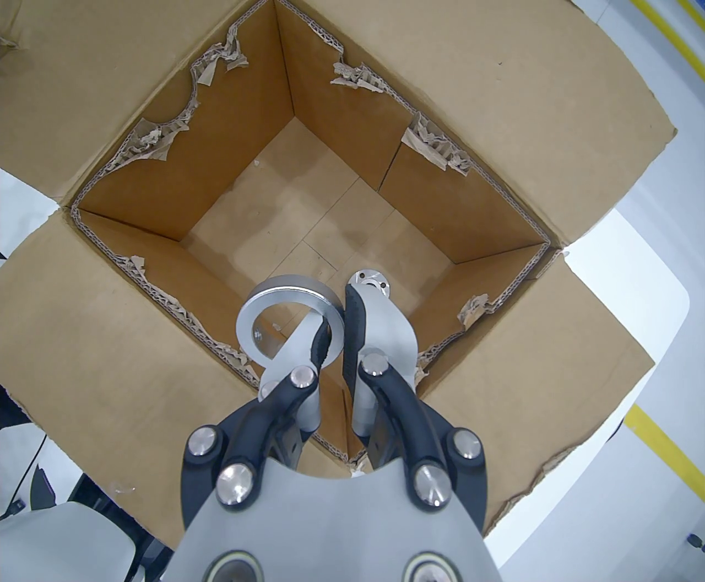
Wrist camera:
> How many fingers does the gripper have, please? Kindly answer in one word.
Two
> Compute the depth of the spot at (146, 173) in camera coordinates. Answer in millimeters. A rough figure will do.
about 222 mm
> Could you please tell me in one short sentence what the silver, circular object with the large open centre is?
It is a metal ring.
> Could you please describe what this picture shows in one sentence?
A two-fingered gripper is positioned over an open cardboard box with torn inner edges, with a metallic ring at its fingertips and a small round metal part with holes beside them.
> Depth-wise, which is further back, the open box located at (468, 216) or the spot at (506, 385)?
the open box located at (468, 216)
